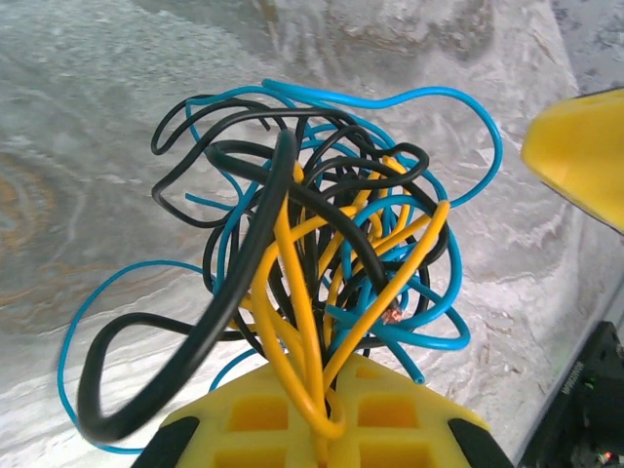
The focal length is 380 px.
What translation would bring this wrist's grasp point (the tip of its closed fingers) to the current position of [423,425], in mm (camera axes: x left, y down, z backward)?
(-16, -4, 32)

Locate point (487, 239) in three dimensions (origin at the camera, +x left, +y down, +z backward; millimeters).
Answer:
(-136, 4, -303)

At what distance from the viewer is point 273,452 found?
0.189 feet

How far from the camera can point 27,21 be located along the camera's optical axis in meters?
0.15

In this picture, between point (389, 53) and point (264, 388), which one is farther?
point (389, 53)

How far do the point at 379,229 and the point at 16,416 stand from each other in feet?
0.46

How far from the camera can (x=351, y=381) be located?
0.07 metres

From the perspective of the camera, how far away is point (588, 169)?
136 mm

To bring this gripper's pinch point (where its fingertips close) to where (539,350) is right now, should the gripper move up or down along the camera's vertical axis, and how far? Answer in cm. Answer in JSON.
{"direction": "down", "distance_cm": 6.4}

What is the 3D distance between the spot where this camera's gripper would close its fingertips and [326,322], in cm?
2.0

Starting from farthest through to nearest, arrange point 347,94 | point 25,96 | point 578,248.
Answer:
1. point 578,248
2. point 347,94
3. point 25,96

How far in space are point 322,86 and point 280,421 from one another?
0.20 metres

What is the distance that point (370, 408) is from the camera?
73 mm

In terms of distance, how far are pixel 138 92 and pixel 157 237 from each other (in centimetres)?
6.5

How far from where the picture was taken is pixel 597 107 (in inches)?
5.17

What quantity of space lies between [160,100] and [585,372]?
0.41m

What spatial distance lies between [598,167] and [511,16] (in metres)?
0.32

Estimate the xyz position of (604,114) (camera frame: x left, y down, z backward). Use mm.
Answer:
(-98, -41, -130)

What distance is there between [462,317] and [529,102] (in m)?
0.24

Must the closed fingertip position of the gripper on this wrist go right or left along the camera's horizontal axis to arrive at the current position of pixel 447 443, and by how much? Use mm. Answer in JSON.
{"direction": "right", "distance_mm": 18}

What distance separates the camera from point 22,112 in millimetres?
143

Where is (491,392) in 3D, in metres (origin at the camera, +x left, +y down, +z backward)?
(-0.130, 0.117, -0.281)

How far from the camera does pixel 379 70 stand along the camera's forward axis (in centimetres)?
25.7

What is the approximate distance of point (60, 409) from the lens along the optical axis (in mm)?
139

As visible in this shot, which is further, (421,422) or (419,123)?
(419,123)

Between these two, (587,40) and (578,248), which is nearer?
(578,248)

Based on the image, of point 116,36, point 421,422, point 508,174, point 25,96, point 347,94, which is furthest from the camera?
point 508,174
